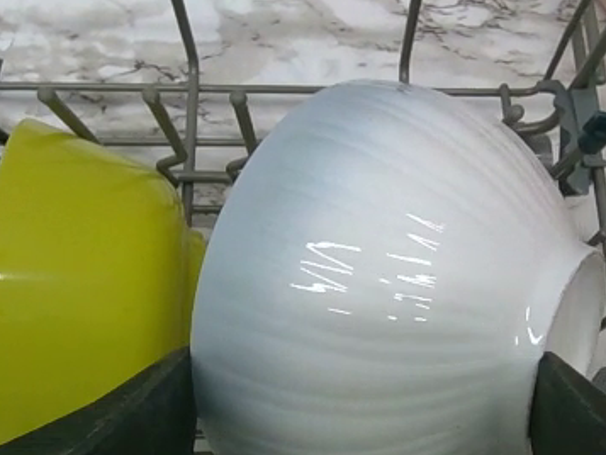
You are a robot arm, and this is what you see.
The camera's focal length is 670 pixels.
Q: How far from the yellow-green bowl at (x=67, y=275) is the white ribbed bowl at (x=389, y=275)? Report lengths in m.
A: about 0.082 metres
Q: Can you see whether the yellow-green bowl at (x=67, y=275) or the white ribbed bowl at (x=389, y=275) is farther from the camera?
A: the yellow-green bowl
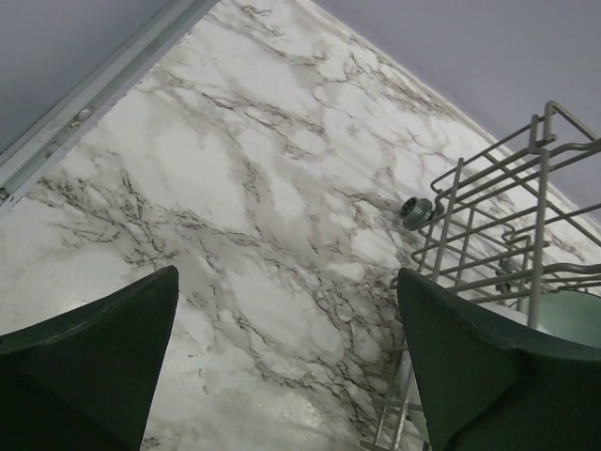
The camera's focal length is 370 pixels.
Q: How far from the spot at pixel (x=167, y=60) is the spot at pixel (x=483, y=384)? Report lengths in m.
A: about 0.357 metres
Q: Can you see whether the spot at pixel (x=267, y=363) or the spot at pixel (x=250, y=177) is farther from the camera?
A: the spot at pixel (x=250, y=177)
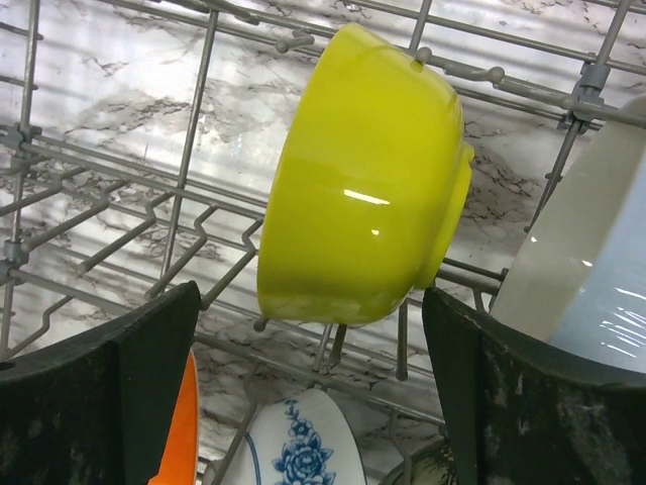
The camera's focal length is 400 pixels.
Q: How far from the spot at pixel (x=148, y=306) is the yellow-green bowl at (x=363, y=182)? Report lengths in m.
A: about 0.075 metres
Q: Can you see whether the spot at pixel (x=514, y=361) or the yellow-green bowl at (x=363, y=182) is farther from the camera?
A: the yellow-green bowl at (x=363, y=182)
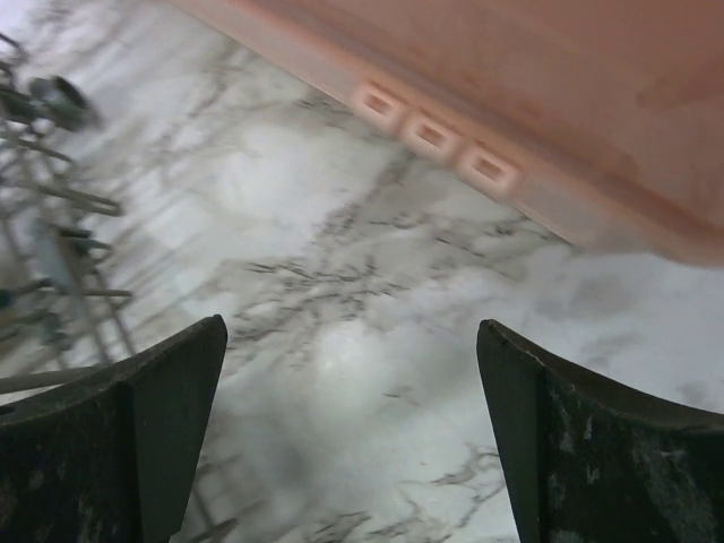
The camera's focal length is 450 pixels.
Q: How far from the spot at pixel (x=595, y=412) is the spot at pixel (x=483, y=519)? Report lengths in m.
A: about 0.180 metres
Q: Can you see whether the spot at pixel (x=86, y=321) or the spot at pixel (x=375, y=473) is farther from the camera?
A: the spot at pixel (x=86, y=321)
